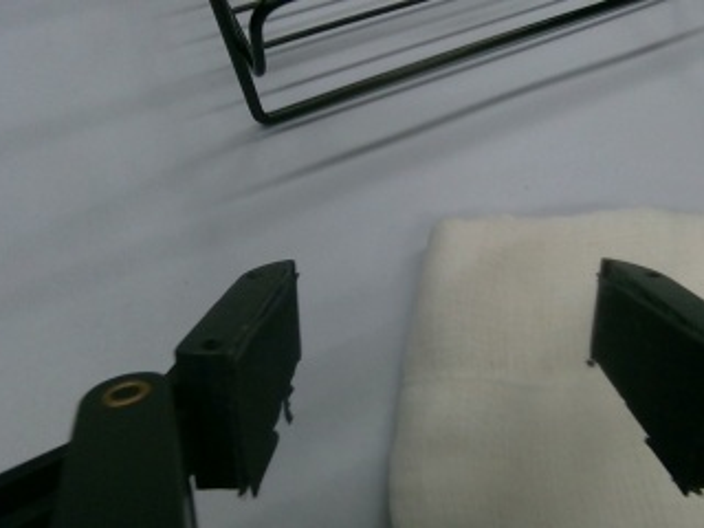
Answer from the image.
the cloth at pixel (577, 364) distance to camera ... 12.7 centimetres.
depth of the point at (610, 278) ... 9.0 centimetres.
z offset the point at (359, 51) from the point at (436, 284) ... 4.6 centimetres.
